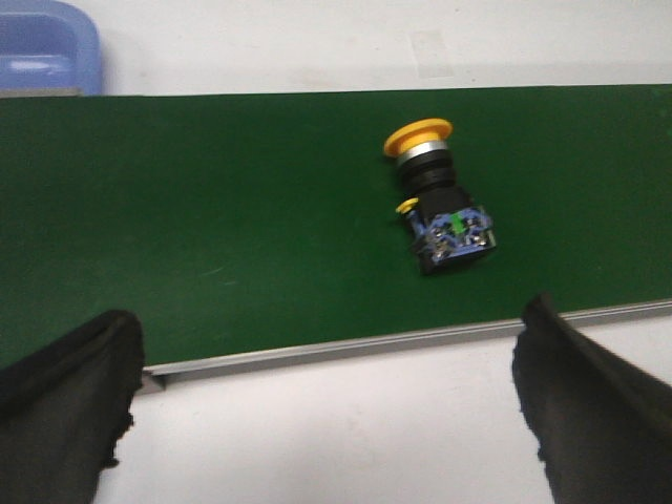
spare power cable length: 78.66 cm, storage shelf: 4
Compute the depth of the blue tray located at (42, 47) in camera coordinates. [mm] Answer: 358
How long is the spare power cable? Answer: 78.66 cm
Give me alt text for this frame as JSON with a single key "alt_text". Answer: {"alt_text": "Wrist camera view of a yellow-capped push-button switch lying on a green belt, with dark gripper fingers at the lower left and right."}
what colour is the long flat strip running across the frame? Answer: Dark green
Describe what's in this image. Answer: A push-button switch with a round yellow-orange cap and a black body lies on a dark green conveyor-like surface over a white background, with a blue container at the top left and two dark gripper fingers at the lower edges.
